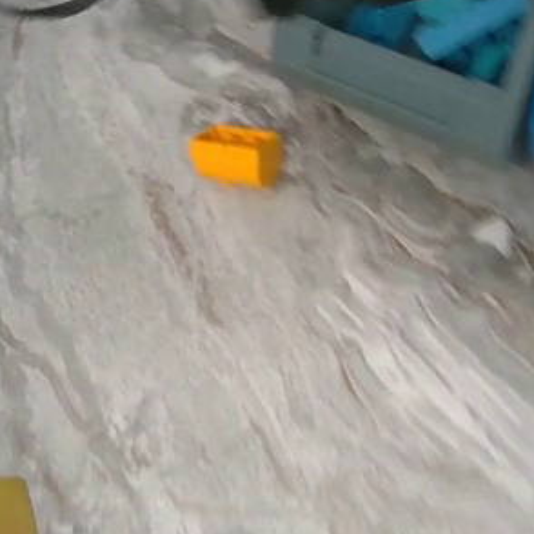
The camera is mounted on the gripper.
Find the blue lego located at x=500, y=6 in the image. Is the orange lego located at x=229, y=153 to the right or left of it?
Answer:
Left.
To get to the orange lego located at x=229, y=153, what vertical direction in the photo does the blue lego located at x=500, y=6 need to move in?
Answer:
Down.
